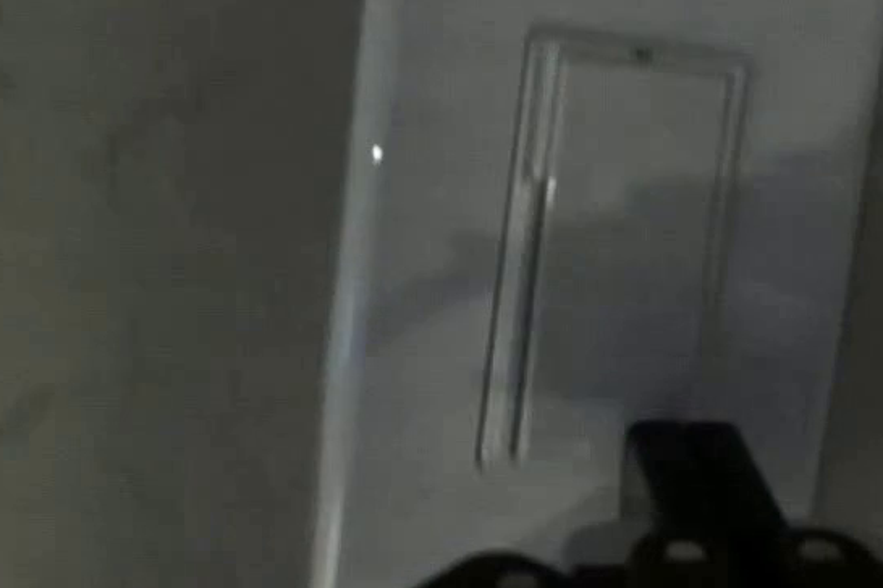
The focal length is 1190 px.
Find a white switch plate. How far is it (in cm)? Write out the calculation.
Location: (623, 13)
Edges: (345, 217), (844, 289)
Span in pixels = √((844 - 345)² + (289 - 217)²) = 504 px
True span ≈ 8.0 cm
Distance = focal length · true span / span in pixels = 1190 · 8.0 / 504 = 18.9 cm
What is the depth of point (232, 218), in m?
0.173
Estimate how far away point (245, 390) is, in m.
0.177
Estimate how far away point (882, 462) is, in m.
0.198
